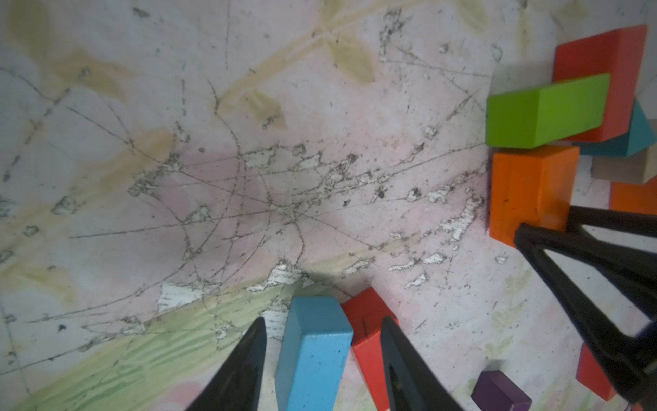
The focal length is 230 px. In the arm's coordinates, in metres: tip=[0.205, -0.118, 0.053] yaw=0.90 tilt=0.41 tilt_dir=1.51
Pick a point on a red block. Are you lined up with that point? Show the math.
Red block: pixel (366, 320)
Spot straight below the gripper: (299, 276)
Gap right in the image ≈ 0.034 m
Gap up in the image ≈ -0.022 m
Image right, in the arm's axes = (cos(yaw), sin(yaw)) = (cos(0.90), sin(0.90)) = (0.622, 0.783)
Image up, in the arm's axes = (-sin(yaw), cos(yaw)) = (-0.783, 0.622)
Move = gap right × image right + gap up × image up = 0.034 × (0.622, 0.783) + (-0.022) × (-0.783, 0.622) = (0.038, 0.013) m
Target = tip + move = (0.205, -0.118) + (0.038, 0.013) = (0.243, -0.105) m
Distance to move = √(0.038² + 0.013²) = 0.040 m
Lined up (within 0.02 m)? 0.040 ≥ 0.02, so no
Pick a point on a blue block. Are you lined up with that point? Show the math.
Blue block: pixel (314, 348)
Spot straight below the gripper: (299, 276)
Gap right in the image ≈ 0.000 m
Gap up in the image ≈ -0.021 m
Image right, in the arm's axes = (cos(yaw), sin(yaw)) = (cos(0.90), sin(0.90)) = (0.622, 0.783)
Image up, in the arm's axes = (-sin(yaw), cos(yaw)) = (-0.783, 0.622)
Move = gap right × image right + gap up × image up = 0.000 × (0.622, 0.783) + (-0.021) × (-0.783, 0.622) = (0.016, -0.013) m
Target = tip + move = (0.205, -0.118) + (0.016, -0.013) = (0.221, -0.131) m
Distance to move = √(0.016² + (-0.013)²) = 0.021 m
Lined up (within 0.02 m)? 0.021 ≥ 0.02, so no
